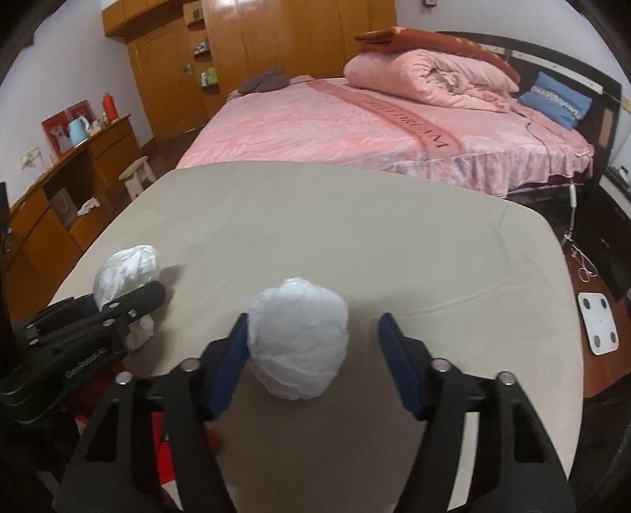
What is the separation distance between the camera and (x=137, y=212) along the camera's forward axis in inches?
10.49

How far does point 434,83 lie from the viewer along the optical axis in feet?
2.036

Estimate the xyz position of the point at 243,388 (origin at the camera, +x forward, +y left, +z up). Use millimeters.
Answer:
(113, 39, -70)

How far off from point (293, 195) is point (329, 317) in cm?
15.5

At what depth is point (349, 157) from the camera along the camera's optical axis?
459 mm

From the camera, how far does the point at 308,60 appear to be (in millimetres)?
2118

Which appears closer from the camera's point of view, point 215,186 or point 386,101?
point 215,186

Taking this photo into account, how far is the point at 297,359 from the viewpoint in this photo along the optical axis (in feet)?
0.305

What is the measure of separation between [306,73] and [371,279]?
3.042 metres

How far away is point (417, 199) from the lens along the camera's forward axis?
0.655ft

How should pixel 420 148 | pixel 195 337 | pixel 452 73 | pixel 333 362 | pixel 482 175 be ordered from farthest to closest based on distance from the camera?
pixel 452 73
pixel 482 175
pixel 420 148
pixel 195 337
pixel 333 362

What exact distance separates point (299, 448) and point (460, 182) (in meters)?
0.665

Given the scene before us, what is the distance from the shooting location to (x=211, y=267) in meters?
0.176

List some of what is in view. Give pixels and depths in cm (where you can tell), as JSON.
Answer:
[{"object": "round wad", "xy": [300, 339], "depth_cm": 9.5}, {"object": "white scale", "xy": [600, 324]}, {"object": "elongated wad", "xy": [126, 272], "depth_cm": 12.0}, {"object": "table", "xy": [394, 237], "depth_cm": 17.3}]

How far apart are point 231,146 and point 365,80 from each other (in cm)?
76.5

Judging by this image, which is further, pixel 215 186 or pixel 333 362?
pixel 215 186

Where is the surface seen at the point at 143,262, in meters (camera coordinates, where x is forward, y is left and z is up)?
(0.130, 0.114, -0.002)

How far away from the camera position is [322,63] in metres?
2.170
